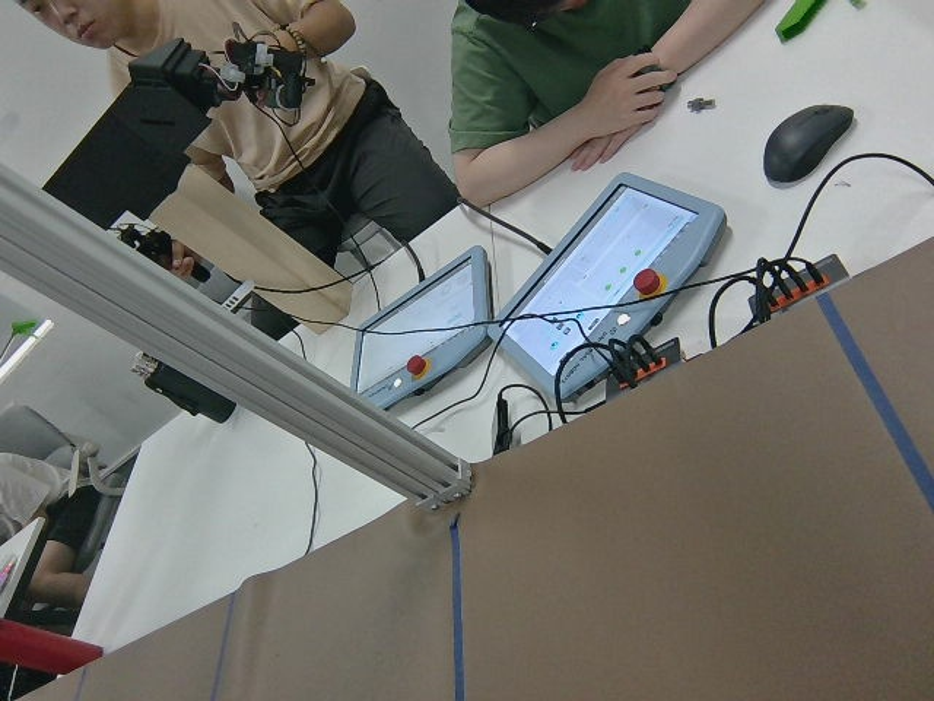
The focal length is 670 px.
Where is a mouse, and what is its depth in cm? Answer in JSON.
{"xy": [803, 139], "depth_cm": 75.4}
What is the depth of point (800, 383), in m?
0.52
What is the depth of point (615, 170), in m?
1.01
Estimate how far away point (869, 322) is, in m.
0.51
